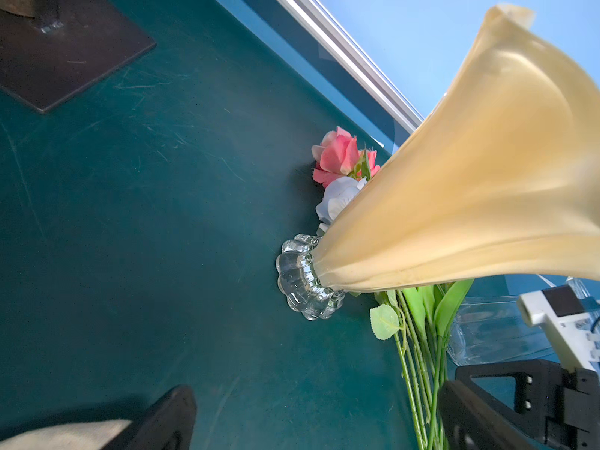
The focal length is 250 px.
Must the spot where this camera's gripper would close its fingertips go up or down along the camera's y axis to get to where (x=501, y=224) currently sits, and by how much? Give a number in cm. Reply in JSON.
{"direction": "up", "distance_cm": 5.6}

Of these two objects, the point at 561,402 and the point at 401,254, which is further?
the point at 561,402

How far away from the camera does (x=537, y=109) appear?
89mm

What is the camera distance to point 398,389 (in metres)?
0.280

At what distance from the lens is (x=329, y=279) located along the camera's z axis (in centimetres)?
21.8

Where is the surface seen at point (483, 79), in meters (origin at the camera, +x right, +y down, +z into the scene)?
(0.073, -0.054, 0.097)

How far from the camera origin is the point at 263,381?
20.2 centimetres

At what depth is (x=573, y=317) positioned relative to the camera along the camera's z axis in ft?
0.752

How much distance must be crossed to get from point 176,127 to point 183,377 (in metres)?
0.199

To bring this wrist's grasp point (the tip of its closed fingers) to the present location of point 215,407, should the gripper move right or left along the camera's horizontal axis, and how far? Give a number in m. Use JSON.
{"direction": "left", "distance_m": 0.066}

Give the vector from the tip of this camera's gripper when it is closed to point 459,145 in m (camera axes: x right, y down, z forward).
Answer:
(0.066, -0.089, 0.019)

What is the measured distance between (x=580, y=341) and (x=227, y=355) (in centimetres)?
32.9

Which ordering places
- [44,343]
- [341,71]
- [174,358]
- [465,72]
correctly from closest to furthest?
[465,72], [44,343], [174,358], [341,71]

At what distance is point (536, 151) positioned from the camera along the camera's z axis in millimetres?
91

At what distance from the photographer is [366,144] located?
45.8 cm

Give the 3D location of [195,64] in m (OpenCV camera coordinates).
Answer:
(-0.112, -0.161, 0.292)

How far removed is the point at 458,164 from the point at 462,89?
1.17 inches

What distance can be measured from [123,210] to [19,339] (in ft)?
0.287

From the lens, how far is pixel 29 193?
0.171m

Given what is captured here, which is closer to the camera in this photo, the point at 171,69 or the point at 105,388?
the point at 105,388

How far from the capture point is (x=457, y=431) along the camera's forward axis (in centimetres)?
8.0

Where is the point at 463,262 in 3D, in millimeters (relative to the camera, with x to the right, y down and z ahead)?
(93, 20, 135)

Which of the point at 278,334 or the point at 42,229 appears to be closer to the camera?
the point at 42,229

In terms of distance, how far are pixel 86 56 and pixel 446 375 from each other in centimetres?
49.3

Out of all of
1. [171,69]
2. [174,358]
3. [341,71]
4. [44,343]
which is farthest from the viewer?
[341,71]

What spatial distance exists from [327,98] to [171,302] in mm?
381

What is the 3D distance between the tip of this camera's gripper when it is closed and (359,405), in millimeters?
197
